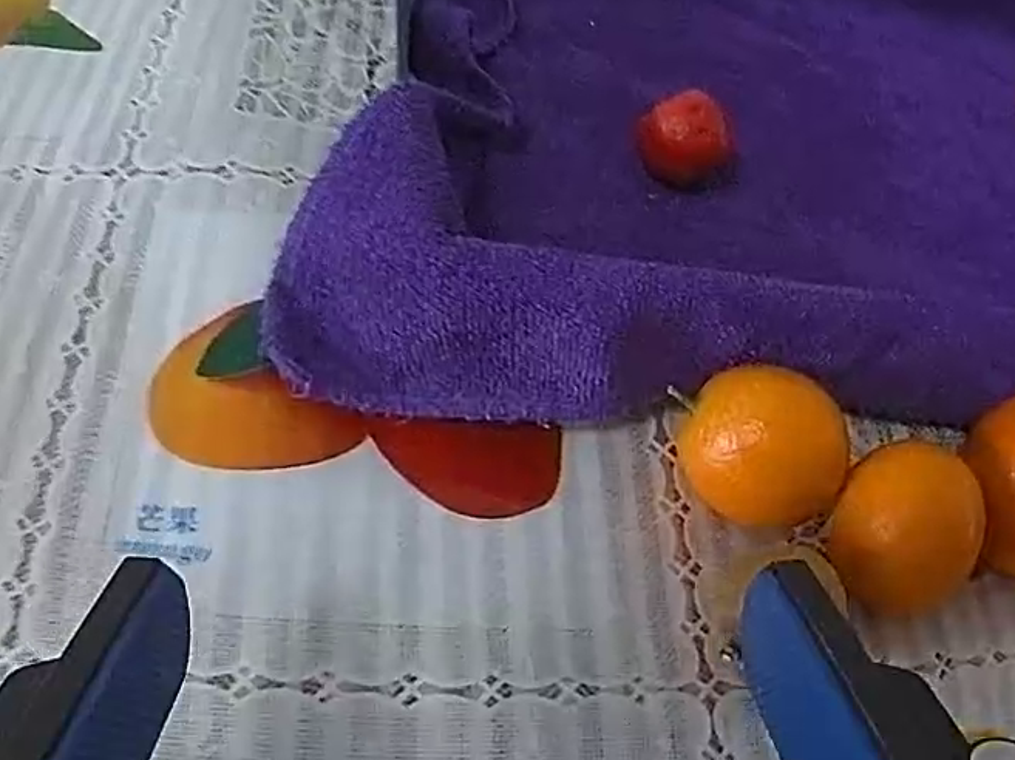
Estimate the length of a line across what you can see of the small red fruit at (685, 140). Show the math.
Real size ≈ 2.4 cm
Endpoints: (642, 162), (727, 119)
Size in pixels = √((727 - 642)² + (162 - 119)²) = 95 px
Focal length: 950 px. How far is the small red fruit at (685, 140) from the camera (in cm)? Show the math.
Depth = focal length × real size / size in pixels = 950 × 2.4 / 95 = 24.0 cm
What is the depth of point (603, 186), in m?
0.23
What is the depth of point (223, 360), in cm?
18.6
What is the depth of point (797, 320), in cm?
17.5
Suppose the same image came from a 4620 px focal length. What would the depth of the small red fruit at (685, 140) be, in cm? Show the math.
Depth = focal length × real size / size in pixels = 4620 × 2.4 / 95 = 116.7 cm
